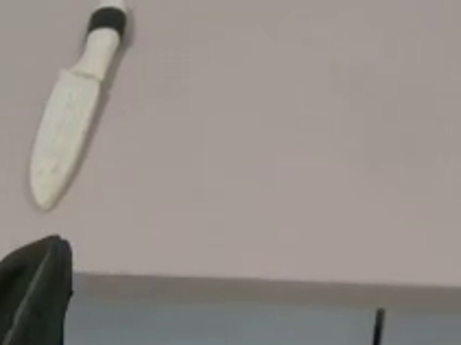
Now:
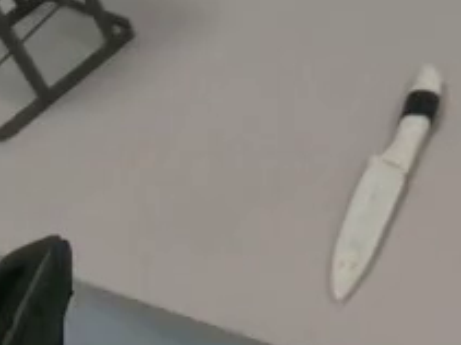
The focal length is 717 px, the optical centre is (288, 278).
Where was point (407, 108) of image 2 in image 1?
[93, 24]
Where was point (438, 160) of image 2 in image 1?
[134, 67]
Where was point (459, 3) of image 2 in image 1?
out of view
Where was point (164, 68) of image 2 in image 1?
out of view
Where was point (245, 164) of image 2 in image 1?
out of view
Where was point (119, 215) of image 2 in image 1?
out of view
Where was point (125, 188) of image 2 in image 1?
out of view
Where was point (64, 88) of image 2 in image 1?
out of view
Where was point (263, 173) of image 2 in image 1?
out of view
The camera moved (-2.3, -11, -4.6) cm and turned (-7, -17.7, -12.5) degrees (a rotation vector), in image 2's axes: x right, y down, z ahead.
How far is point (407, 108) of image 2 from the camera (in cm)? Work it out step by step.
Match in image 1: (93, 24)
Lens distortion: small
With the camera's turn undone = (93, 24) rotated by (7, 17.7, 12.5) degrees = (384, -86)
Parallax in y = -86 - 108 = -194 px
Pixels from centre = -86 - 278 = -364 px
Depth = (focal length · move down - pixels from centre · move ahead) / parallax = (717 · (-11) - (-364) · (-4.6)) / (-194) = (-7887 - 1674.4) / (-194) = -9561.4 / (-194) = 49.3 cm
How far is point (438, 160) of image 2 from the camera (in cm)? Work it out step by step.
Match in image 1: (134, 67)
Lens distortion: small
With the camera's turn undone = (134, 67) rotated by (7, 17.7, 12.5) degrees = (416, -35)
Parallax in y = -35 - 160 = -195 px
Pixels from centre = -35 - 278 = -313 px
Depth = (focal length · move down - pixels from centre · move ahead) / parallax = (717 · (-11) - (-313) · (-4.6)) / (-195) = (-7887 - 1439.8) / (-195) = -9326.8 / (-195) = 47.8 cm
